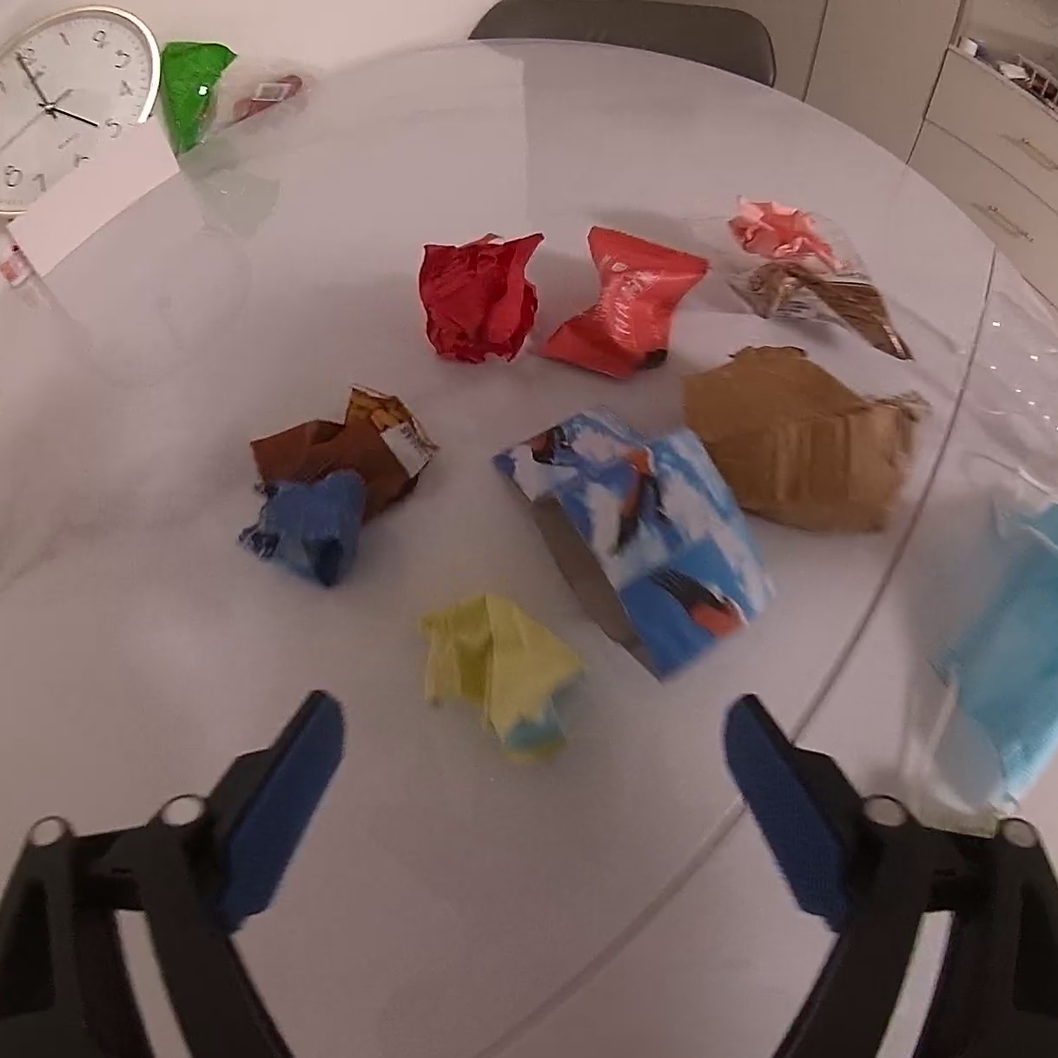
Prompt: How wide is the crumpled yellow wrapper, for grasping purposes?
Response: About 1.3 inches

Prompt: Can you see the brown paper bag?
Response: Yes

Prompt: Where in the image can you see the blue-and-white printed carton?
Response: <645, 522>

